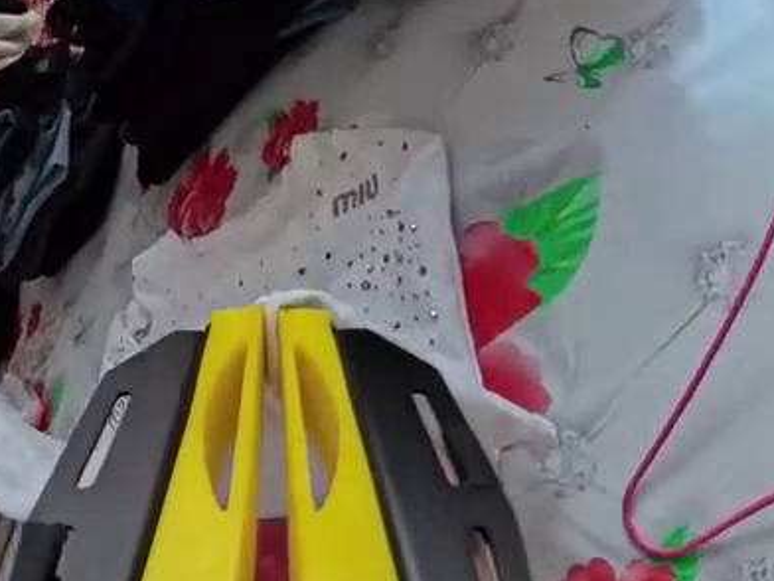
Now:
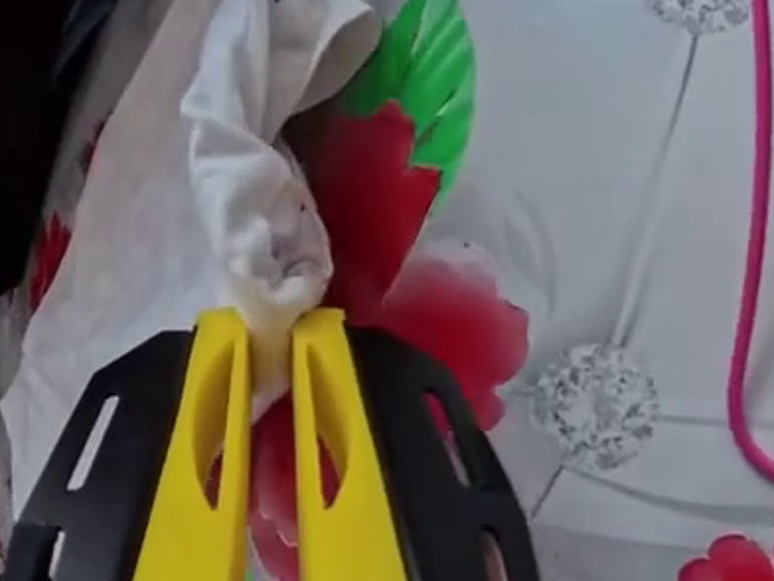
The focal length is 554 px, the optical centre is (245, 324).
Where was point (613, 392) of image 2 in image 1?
[574, 460]
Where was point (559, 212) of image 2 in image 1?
[591, 356]
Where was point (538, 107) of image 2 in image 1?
[608, 294]
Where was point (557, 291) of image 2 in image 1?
[571, 395]
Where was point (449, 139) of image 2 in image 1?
[554, 282]
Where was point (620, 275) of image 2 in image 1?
[604, 404]
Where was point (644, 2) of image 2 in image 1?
[691, 271]
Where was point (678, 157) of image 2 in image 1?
[662, 361]
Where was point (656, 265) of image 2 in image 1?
[623, 408]
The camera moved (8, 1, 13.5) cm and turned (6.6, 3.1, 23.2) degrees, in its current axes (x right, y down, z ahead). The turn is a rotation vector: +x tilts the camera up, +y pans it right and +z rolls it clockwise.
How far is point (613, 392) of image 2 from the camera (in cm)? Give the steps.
Match in image 1: (574, 460)
Lens distortion: too large to triangulate
Estimated depth ≈ 15.0 cm
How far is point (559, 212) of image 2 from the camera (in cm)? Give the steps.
Match in image 1: (591, 356)
Lens distortion: too large to triangulate
Estimated depth ≈ 16.5 cm
